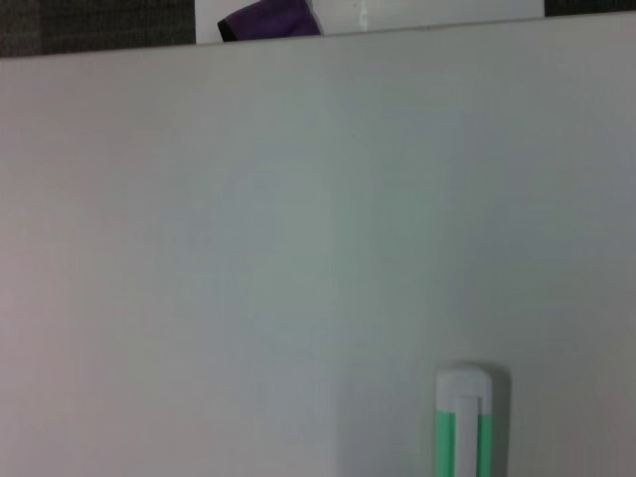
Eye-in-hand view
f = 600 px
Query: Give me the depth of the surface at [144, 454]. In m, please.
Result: Relative to the camera, the surface at [144, 454] sits at a depth of 0.199 metres.
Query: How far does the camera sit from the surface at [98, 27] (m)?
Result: The scene depth at the surface at [98, 27] is 1.041 metres.
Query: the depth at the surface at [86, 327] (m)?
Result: The camera sees the surface at [86, 327] at a depth of 0.201 metres.
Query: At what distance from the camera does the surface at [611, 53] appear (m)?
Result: From where the picture was taken, the surface at [611, 53] is about 0.184 metres away.
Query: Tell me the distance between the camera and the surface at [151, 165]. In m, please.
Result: As far as I can tell, the surface at [151, 165] is 0.199 metres from the camera.
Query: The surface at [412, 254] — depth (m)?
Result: As far as I can tell, the surface at [412, 254] is 0.190 metres from the camera.
